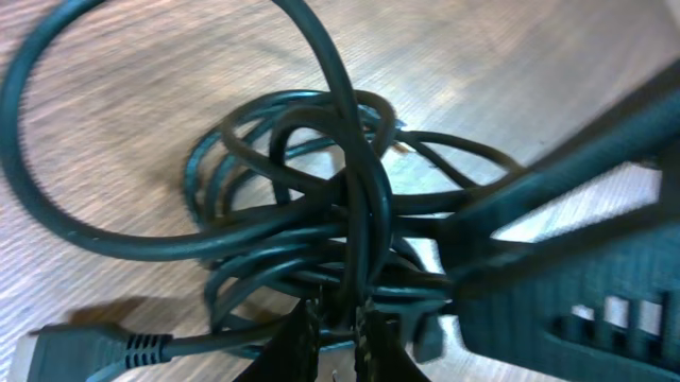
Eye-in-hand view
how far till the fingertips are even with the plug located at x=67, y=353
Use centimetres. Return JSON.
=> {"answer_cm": 0.6}
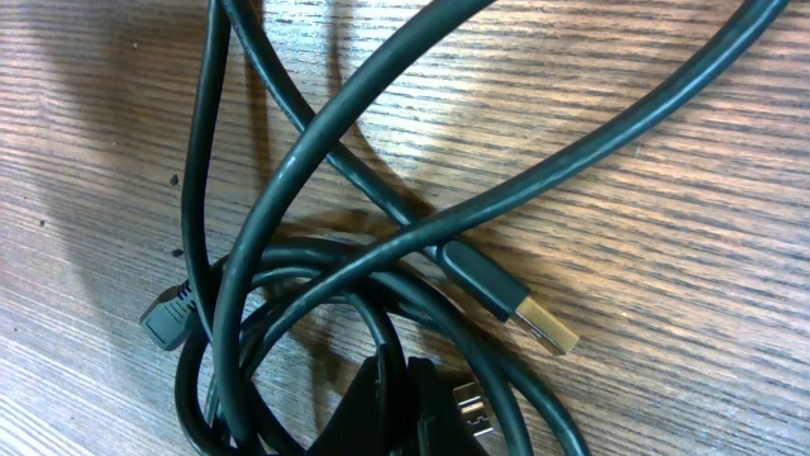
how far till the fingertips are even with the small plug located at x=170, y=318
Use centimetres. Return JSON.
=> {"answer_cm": 2.7}
